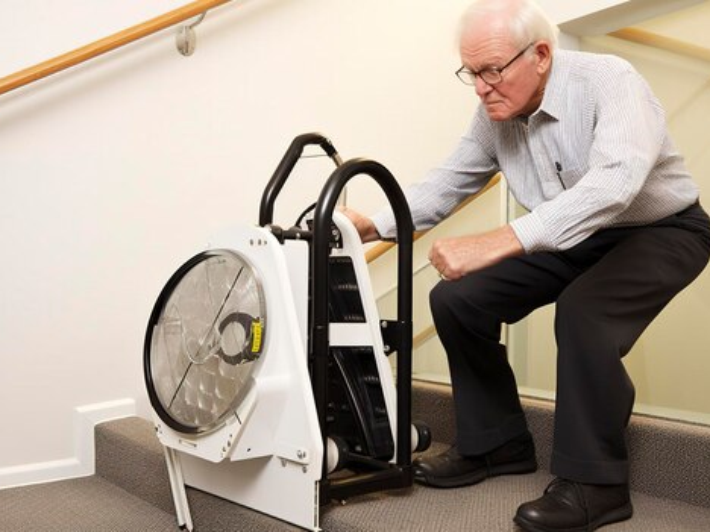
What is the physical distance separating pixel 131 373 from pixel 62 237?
452 mm

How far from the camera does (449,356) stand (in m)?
1.79

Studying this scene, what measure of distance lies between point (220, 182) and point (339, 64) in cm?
66

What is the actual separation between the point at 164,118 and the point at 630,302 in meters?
1.49

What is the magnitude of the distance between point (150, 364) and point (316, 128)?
127 cm

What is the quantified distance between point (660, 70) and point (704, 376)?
109 centimetres

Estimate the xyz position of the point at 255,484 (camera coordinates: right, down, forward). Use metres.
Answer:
(-0.20, 0.44, 1.53)

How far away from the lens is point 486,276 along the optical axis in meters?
1.75

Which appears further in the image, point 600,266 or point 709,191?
point 709,191

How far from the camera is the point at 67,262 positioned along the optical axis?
2161mm

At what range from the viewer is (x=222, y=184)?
2.44 metres

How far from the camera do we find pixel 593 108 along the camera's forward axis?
1.57m

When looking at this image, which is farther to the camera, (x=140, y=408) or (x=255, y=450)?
(x=140, y=408)

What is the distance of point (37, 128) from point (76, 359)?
661 millimetres

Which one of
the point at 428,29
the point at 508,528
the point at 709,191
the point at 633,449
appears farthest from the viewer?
the point at 428,29

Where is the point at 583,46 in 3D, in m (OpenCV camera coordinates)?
(0.89, -0.86, 2.98)

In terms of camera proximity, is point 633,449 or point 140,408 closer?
point 633,449

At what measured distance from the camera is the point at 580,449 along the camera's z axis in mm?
1401

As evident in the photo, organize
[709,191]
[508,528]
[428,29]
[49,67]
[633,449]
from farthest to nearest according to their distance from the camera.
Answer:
[428,29]
[709,191]
[49,67]
[633,449]
[508,528]

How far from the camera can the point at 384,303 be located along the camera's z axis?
2.61 m

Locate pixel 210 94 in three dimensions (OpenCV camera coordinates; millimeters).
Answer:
(-458, -542, 2419)

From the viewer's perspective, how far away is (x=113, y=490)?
205 cm

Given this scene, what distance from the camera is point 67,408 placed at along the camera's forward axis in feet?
7.13
